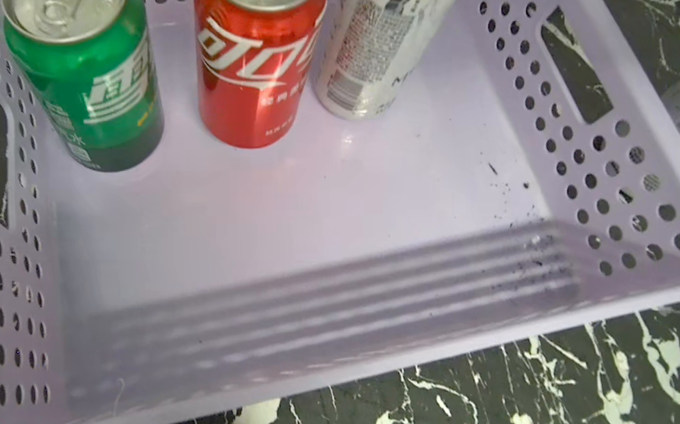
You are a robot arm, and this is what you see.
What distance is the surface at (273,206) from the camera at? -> 11.4 in
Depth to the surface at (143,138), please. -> 9.9 in
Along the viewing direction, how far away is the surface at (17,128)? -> 8.7 in
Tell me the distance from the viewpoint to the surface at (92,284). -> 9.7 in
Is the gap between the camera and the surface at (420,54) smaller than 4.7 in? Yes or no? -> no
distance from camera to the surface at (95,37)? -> 6.9 in
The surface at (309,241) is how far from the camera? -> 11.4 in
